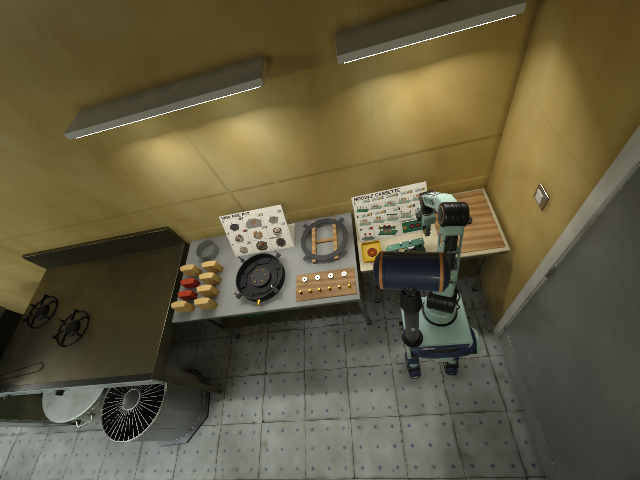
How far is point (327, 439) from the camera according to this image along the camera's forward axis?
2.10m

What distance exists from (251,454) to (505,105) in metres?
2.63

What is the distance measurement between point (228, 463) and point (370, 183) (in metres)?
2.16

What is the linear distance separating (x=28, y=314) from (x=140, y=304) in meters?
1.01

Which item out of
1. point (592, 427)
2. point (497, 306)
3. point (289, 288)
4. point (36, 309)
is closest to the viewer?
point (592, 427)

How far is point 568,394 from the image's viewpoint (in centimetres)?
133.7

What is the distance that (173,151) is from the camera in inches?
62.92

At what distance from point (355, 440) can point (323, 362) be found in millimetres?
548

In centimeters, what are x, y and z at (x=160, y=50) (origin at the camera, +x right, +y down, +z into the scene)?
(-61.4, -73.0, 118.8)

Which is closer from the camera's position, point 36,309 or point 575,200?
point 575,200

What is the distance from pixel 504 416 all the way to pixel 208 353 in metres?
2.24

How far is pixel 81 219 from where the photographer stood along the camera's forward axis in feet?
6.73

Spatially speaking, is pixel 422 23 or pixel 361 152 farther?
pixel 361 152

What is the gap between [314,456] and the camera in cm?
206.8

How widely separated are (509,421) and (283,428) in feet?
4.86

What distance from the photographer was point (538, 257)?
55.43 inches

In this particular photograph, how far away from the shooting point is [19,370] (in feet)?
6.76

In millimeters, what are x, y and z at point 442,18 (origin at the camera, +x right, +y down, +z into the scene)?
(406, -733, 1021)

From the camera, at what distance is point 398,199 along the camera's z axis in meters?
1.76

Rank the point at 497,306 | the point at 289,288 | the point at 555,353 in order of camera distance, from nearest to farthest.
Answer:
the point at 555,353, the point at 289,288, the point at 497,306

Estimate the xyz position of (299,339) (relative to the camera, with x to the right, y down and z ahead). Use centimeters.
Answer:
(-16.7, 81.2, 251.8)

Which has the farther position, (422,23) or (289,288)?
(289,288)

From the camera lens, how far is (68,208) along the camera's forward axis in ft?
6.41
